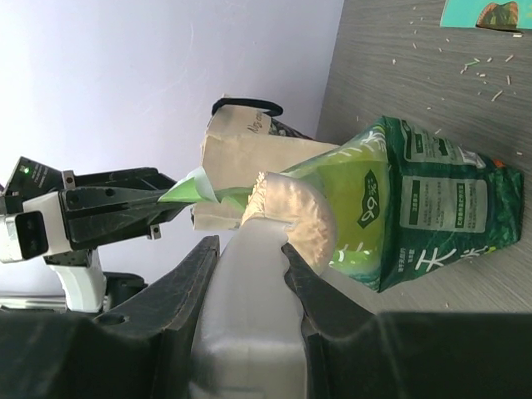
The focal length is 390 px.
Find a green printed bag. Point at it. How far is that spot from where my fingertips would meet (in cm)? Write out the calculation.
Where the fingertips would meet: at (247, 244), depth: about 14.9 cm
Green printed bag: at (420, 204), depth: about 33.2 cm
Forward = object depth - fingertip depth = 33.2 - 14.9 = 18.3 cm
Right of the fingertips: about 14.4 cm
Down from the fingertips: about -1.1 cm
Straight-line distance = sqrt(forward^2 + right^2 + down^2) = sqrt(18.3^2 + 14.4^2 + (-1.1)^2) = 23.3 cm
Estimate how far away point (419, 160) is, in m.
0.340
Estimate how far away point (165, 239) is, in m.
1.021
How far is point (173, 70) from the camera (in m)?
0.860
